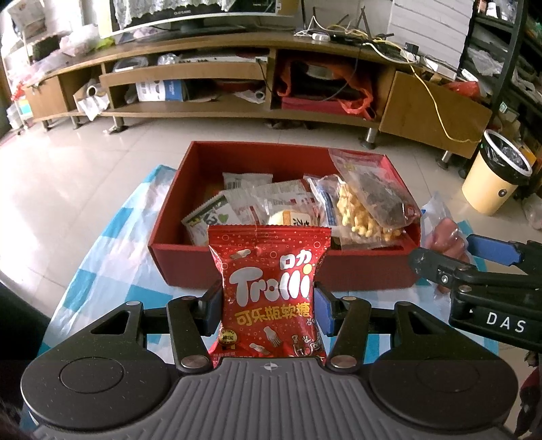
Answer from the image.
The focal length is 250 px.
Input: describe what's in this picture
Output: A black gripper holds an orange patterned item in front of an open red box of plastic-wrapped things on a checked cloth, with wooden furniture behind.
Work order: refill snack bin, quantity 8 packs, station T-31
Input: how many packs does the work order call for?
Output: 8 packs
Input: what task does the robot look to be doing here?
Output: Moving packaged items at a box
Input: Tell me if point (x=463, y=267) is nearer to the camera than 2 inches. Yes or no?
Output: No
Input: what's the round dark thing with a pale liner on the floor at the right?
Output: It looks like a waste bin with a bag in it.
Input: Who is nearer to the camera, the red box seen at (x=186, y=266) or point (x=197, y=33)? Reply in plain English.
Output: The red box seen at (x=186, y=266) is nearer the lens.
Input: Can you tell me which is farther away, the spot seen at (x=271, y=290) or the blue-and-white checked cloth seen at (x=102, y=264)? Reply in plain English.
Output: The farther one is the blue-and-white checked cloth.
